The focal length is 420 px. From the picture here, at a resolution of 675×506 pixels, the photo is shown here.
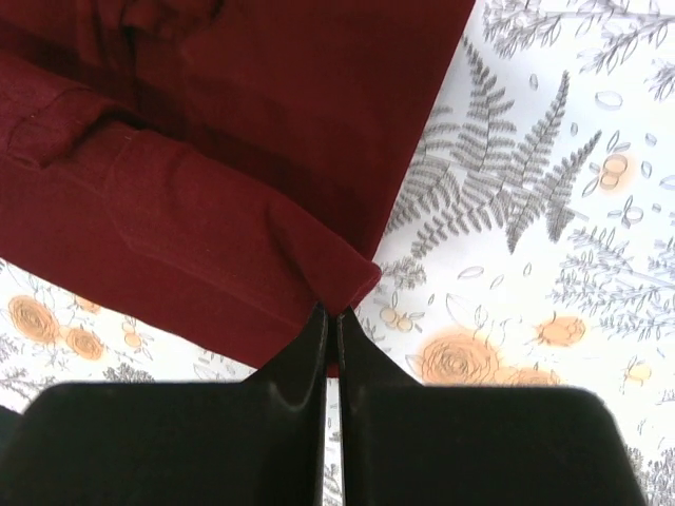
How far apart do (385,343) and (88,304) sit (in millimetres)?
196

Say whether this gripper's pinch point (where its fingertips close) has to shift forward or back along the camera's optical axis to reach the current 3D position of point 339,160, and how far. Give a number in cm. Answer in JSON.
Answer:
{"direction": "forward", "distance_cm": 4.1}

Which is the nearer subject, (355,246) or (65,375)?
(355,246)

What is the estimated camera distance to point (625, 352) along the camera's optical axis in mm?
204

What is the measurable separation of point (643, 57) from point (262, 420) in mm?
191

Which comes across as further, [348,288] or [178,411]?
[348,288]

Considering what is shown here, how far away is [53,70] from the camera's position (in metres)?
0.20

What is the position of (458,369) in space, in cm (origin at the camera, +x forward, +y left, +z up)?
(23.0, -6.7, -6.2)

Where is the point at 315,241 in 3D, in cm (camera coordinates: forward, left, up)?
(14.2, 0.8, 0.5)

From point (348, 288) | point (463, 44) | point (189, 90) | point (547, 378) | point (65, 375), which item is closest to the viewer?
point (348, 288)

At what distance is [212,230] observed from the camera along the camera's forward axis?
0.15 meters

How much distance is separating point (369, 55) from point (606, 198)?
118 millimetres

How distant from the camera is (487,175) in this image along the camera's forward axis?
0.18 m

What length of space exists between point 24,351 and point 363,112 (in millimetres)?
309

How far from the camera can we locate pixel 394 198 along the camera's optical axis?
7.56 inches

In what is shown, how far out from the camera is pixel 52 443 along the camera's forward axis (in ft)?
0.10

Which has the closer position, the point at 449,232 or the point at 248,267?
the point at 248,267

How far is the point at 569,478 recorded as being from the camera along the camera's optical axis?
0.03m

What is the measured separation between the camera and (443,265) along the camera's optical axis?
0.21 metres

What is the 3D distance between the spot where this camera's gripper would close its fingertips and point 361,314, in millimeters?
81

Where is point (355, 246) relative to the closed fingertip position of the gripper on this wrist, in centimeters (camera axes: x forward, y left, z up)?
(5.4, -1.0, 2.5)

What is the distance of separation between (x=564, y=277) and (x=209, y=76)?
0.622ft

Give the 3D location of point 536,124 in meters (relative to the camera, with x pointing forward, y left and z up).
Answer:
(0.170, -0.082, 0.055)

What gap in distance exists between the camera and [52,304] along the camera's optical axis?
0.28m

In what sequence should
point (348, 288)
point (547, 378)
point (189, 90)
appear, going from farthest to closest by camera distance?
point (547, 378)
point (189, 90)
point (348, 288)

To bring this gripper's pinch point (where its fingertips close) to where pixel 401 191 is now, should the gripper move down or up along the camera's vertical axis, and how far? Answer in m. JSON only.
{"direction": "up", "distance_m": 0.050}

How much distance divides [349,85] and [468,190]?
0.07m
